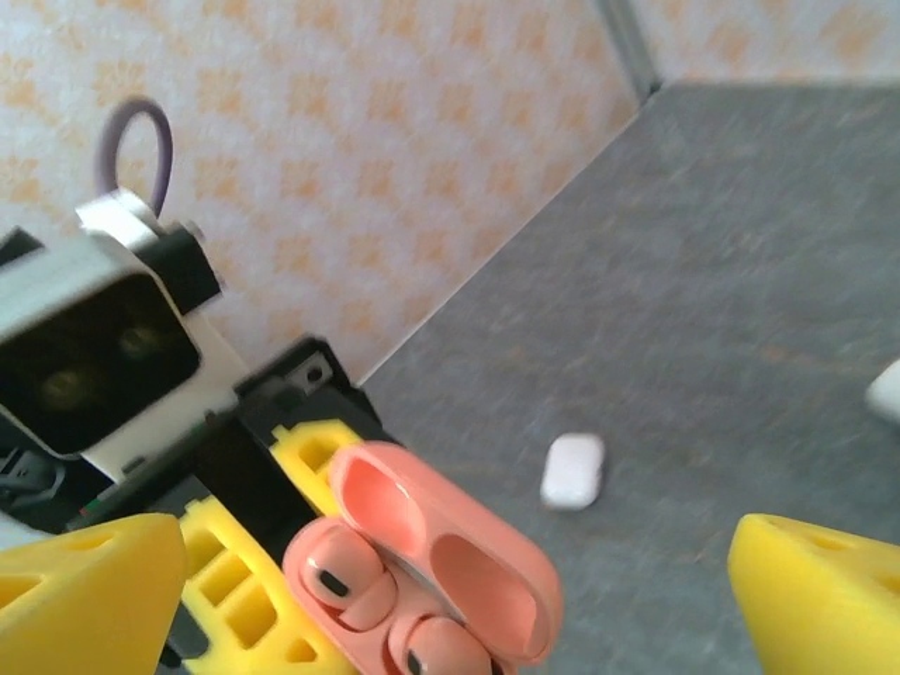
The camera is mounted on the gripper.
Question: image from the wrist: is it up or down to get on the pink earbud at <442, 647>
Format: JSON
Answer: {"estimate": "down"}

